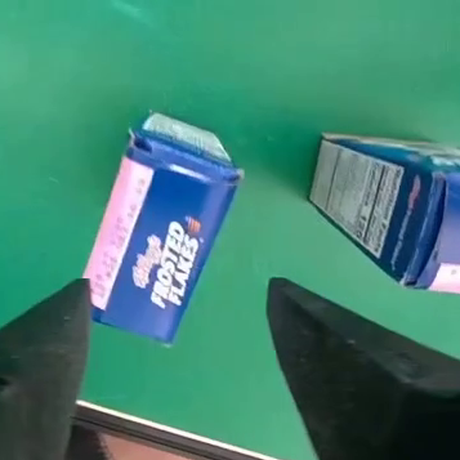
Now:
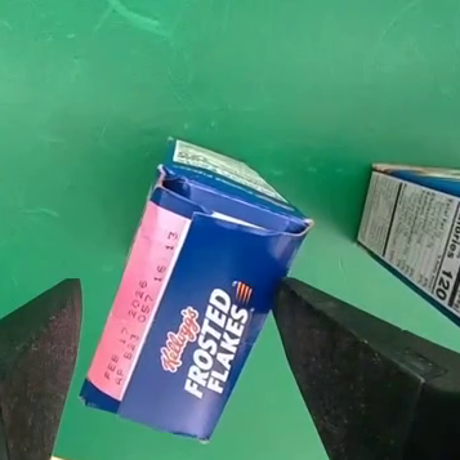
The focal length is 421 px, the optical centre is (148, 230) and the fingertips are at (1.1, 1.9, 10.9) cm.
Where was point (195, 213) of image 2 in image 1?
[157, 166]
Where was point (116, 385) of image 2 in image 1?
[100, 298]
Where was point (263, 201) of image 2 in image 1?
[208, 158]
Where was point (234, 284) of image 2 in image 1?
[186, 219]
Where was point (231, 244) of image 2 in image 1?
[183, 189]
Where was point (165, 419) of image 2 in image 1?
[138, 326]
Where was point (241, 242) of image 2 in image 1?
[191, 188]
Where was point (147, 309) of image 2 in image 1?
[122, 238]
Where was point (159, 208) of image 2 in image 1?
[131, 162]
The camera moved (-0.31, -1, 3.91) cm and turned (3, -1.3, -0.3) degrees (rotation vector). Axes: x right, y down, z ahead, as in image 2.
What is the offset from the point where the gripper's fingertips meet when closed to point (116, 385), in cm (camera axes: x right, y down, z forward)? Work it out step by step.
Same point in image 1: (100, 298)
Lens distortion: small
Without the rotation = (100, 298) rotated by (-3, 1.3, 0.3) degrees = (109, 320)
Shift in y = 320 - 385 = -65 px
Pixels from centre = 320 - 230 = 90 px
Depth = (focal length · move down - pixels from centre · move ahead) / shift = (421 · (-1) - 90 · 3.91) / (-65) = (-421 - 351.9) / (-65) = -772.9 / (-65) = 11.9 cm
Right of the camera = (x - centre x) · depth / focal length = (116 - 148) · 11.9 / 421 = -0.9 cm
Down from the camera = (y - centre y) · depth / focal length = (385 - 230) · 11.9 / 421 = 4.4 cm
From the fingertips = (right, down, depth) - fingertips = (-0.9, 4.4, 11.9) - (1.1, 1.9, 10.9) = (-2.0, 2.5, 1.0) cm
Between the fingers? no
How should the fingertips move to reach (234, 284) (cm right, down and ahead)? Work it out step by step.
Same point in image 1: (186, 219)
Lens distortion: small
Without the rotation = (186, 219) rotated by (-3, 1.3, 0.3) degrees = (196, 241)
Shift in y = 241 - 284 = -43 px
Pixels from centre = 241 - 230 = 11 px
Depth = (focal length · move down - pixels from centre · move ahead) / shift = (421 · (-1) - 11 · 3.91) / (-43) = (-421 - 43.01) / (-43) = -464.01 / (-43) = 10.8 cm
Right of the camera = (x - centre x) · depth / focal length = (234 - 148) · 10.8 / 421 = 2.2 cm
Down from the camera = (y - centre y) · depth / focal length = (284 - 230) · 10.8 / 421 = 1.4 cm
From the fingertips = (right, down, depth) - fingertips = (2.2, 1.4, 10.8) - (1.1, 1.9, 10.9) = (1.1, -0.5, -0.1) cm
Between the fingers? yes
